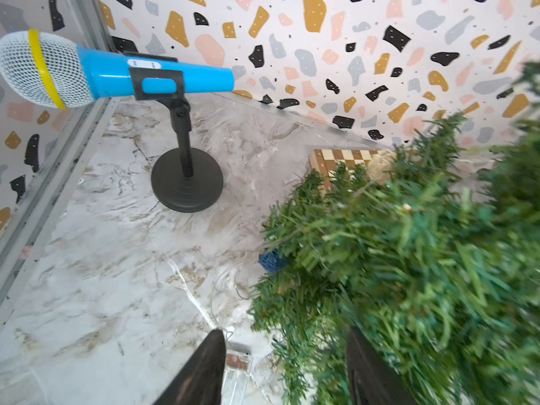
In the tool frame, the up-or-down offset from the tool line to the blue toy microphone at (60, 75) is 97 mm up.
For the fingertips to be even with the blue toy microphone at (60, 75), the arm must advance 143 mm.
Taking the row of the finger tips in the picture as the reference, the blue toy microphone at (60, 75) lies above it.
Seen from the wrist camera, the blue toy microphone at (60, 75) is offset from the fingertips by 179 mm left.
